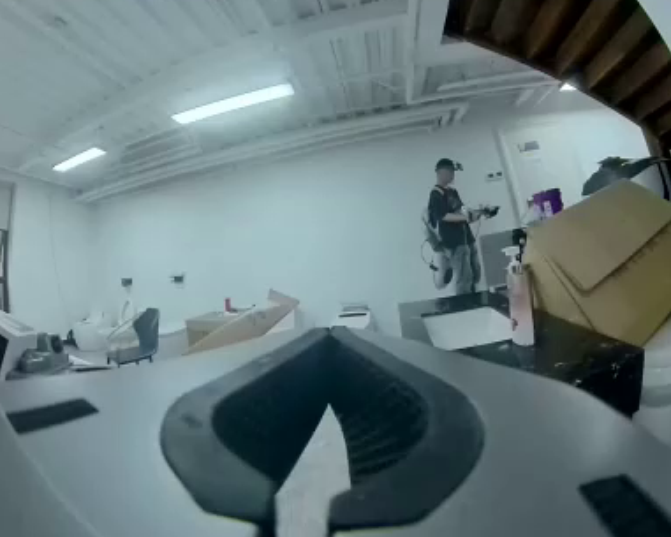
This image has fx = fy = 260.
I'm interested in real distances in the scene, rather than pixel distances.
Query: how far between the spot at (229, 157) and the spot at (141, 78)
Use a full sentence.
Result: The direct distance between the spot at (229, 157) and the spot at (141, 78) works out to 1.45 m.
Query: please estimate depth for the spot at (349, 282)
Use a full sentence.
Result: The picture puts the spot at (349, 282) at a depth of 3.30 m.
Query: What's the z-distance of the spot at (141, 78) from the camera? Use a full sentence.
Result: The spot at (141, 78) has a depth from the camera of 1.77 m.
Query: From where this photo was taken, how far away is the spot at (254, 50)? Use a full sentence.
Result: From the look of it, the spot at (254, 50) is 1.59 m from the camera.
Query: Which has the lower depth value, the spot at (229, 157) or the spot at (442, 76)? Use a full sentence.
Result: Comparing how far the spot at (229, 157) and the spot at (442, 76) are from the camera, the nearer is the spot at (442, 76).
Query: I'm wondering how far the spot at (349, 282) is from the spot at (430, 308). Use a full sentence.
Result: The Euclidean distance from the spot at (430, 308) to the spot at (349, 282) measures 2.03 m.
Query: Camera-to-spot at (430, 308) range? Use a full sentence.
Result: The distance from the camera to the spot at (430, 308) comes out to 1.29 m.
